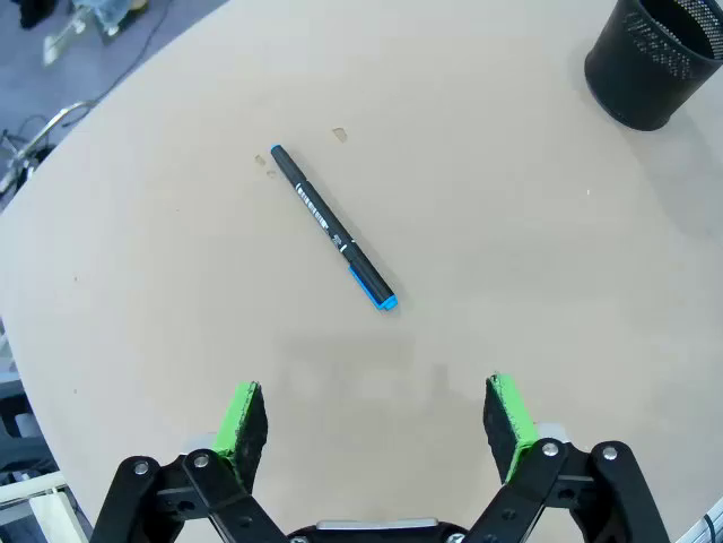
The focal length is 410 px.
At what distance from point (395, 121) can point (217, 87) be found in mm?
143

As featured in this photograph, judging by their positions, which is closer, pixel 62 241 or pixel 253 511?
pixel 253 511

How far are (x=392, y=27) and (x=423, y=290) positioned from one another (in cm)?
19.8

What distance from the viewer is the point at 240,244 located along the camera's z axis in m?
0.258

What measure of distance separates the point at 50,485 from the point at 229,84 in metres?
0.704

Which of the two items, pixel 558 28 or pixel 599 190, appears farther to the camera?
pixel 558 28

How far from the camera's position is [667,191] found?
224mm

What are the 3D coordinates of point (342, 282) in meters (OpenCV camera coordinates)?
(-0.011, 0.003, 0.245)

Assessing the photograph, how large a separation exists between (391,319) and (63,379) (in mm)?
265

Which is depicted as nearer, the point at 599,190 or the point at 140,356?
the point at 599,190

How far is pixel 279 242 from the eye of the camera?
10.00 inches

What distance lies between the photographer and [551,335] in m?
0.224

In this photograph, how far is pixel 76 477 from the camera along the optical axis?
0.249m

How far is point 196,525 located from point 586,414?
0.269 meters

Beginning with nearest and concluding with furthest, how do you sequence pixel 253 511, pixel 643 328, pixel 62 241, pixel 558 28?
1. pixel 253 511
2. pixel 643 328
3. pixel 558 28
4. pixel 62 241

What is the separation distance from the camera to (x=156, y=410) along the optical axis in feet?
0.816

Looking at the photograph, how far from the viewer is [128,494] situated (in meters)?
0.075

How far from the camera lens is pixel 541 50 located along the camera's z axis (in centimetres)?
25.1

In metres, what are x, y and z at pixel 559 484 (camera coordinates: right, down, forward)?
(0.049, 0.051, 0.084)

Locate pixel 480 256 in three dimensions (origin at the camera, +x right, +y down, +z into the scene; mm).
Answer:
(71, -13, 236)

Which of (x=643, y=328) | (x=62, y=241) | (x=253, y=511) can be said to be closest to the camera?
(x=253, y=511)

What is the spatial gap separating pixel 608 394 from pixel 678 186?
0.509ft

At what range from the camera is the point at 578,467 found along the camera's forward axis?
86 mm
